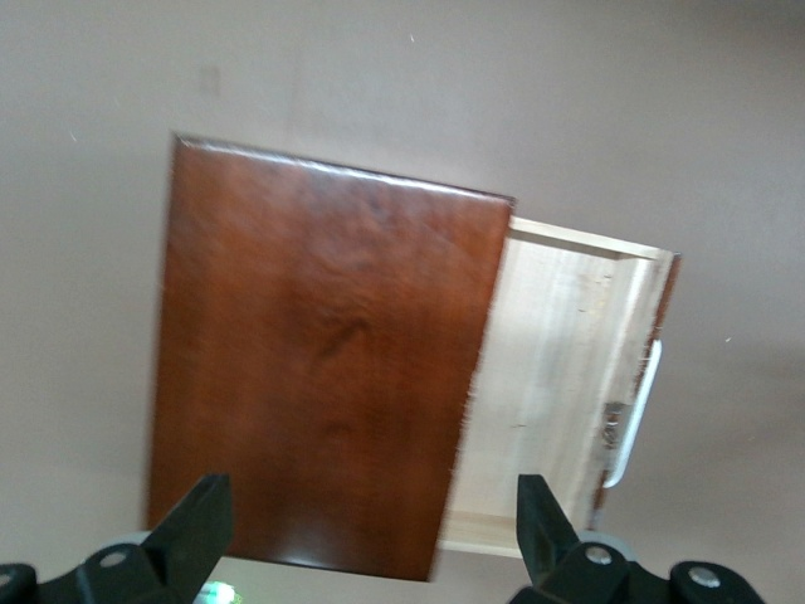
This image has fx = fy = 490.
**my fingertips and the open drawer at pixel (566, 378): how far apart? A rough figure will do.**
Approximately 37 centimetres.

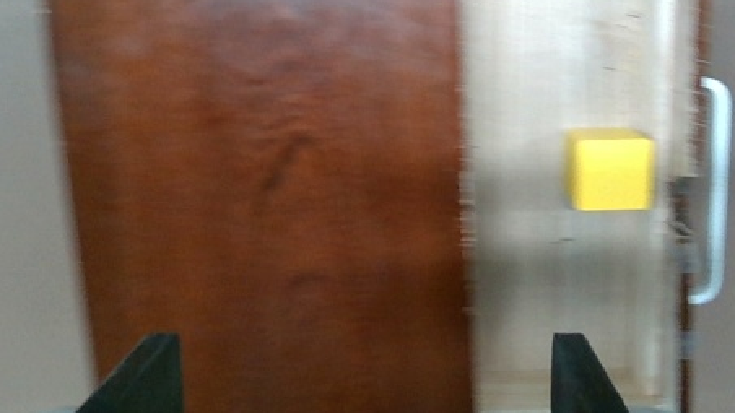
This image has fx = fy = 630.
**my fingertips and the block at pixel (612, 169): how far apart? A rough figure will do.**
Approximately 30 centimetres.

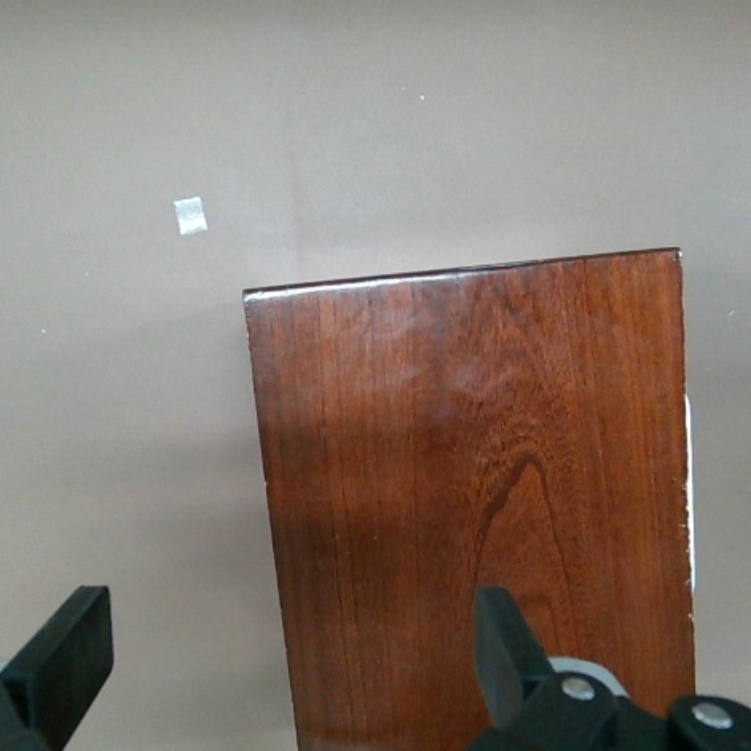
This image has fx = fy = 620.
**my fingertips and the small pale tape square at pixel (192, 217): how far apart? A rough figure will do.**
Approximately 45 centimetres.

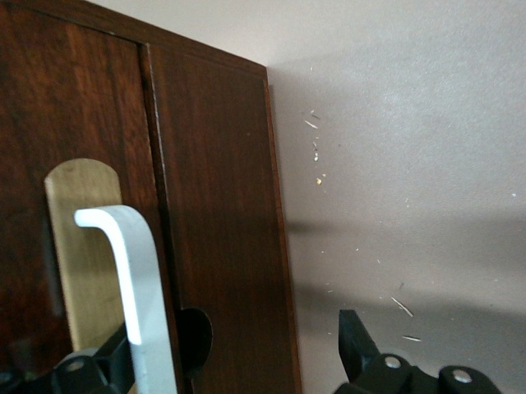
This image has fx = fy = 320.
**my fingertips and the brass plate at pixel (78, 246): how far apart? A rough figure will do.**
Approximately 9 centimetres.

